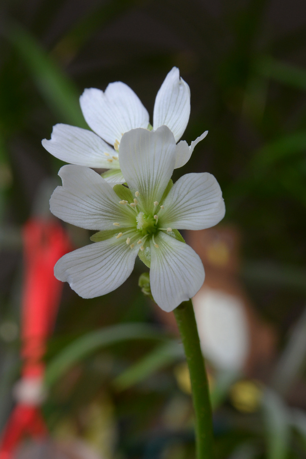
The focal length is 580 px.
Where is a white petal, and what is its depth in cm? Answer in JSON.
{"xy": [97, 267], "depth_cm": 7.1}
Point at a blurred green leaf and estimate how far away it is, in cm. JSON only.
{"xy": [96, 344], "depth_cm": 15.9}
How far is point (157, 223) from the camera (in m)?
0.076
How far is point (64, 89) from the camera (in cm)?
19.8
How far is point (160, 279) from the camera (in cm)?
6.8
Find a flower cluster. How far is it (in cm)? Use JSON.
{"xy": [134, 202], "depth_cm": 7.5}
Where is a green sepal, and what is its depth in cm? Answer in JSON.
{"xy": [105, 234], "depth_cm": 7.8}
